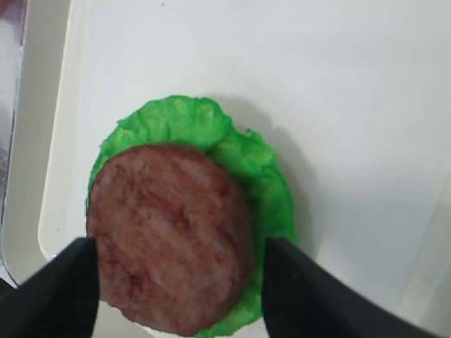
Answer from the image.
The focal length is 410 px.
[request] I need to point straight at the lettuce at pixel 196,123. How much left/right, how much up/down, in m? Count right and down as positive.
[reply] (0.008, -0.022)
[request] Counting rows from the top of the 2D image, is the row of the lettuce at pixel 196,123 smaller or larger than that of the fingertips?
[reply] smaller
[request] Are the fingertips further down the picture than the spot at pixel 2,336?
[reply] no
